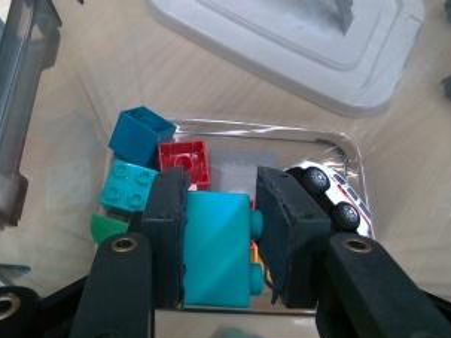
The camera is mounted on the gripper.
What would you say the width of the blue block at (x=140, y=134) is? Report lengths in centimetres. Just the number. 3.1
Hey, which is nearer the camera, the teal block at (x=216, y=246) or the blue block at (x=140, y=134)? teal block
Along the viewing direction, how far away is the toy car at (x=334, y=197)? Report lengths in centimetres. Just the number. 19.8
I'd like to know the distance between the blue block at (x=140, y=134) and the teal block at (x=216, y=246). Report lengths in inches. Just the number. 5.5
